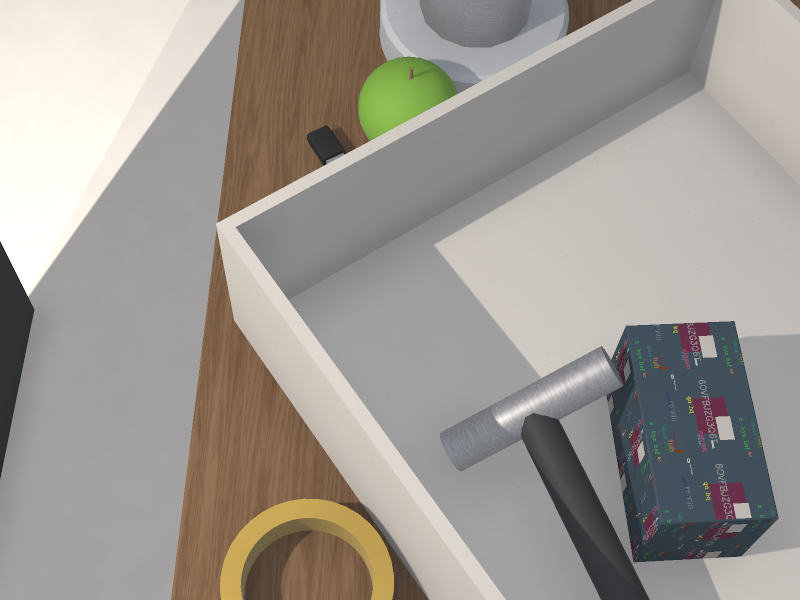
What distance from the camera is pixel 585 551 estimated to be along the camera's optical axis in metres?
0.674

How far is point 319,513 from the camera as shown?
0.704m

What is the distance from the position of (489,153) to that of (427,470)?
0.219 metres

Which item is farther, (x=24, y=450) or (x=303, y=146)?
(x=24, y=450)

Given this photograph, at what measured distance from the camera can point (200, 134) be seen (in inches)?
68.52

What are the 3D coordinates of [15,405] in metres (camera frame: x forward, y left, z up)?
(1.528, 0.492, -0.135)

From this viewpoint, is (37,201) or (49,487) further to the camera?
(37,201)

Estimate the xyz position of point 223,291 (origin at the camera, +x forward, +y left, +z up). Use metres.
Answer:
(0.800, 0.118, 0.006)

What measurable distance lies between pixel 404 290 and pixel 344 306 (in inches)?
1.66

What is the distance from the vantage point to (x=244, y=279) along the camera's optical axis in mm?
695

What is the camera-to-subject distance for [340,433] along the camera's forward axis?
68.2cm

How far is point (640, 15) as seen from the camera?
78.2 cm

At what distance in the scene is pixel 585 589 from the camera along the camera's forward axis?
27.91 inches

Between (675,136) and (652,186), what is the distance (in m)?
0.049

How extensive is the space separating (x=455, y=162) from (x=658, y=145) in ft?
0.567

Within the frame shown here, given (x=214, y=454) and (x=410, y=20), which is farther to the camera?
(x=410, y=20)

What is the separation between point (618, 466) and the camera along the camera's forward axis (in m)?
0.745
